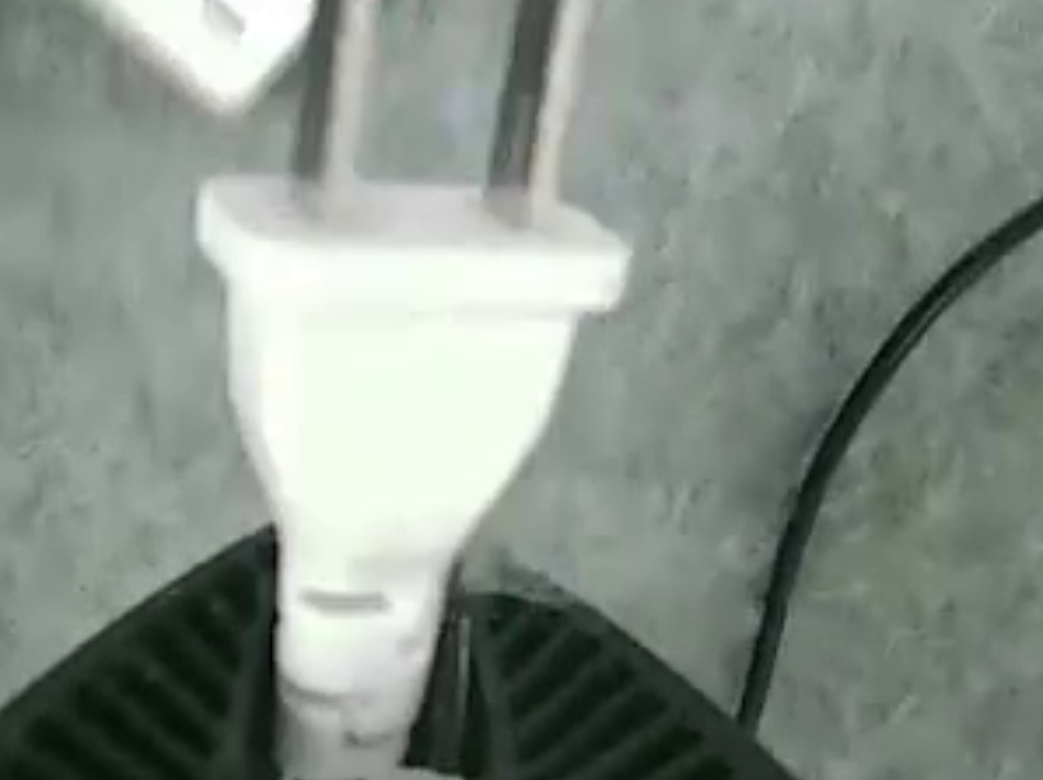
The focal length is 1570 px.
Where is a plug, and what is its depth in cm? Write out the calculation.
Location: (400, 313)
Opposite edges: (234, 377), (576, 326)
Apparent size = sqrt((576 - 234)**2 + (377 - 326)**2) = 346 px
True size ~ 2.4 cm
Distance from the camera = focal length * true size / apparent size = 1570 * 2.4 / 346 = 10.9 cm
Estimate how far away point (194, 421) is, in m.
0.231
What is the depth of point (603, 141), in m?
0.234
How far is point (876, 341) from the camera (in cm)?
25.2
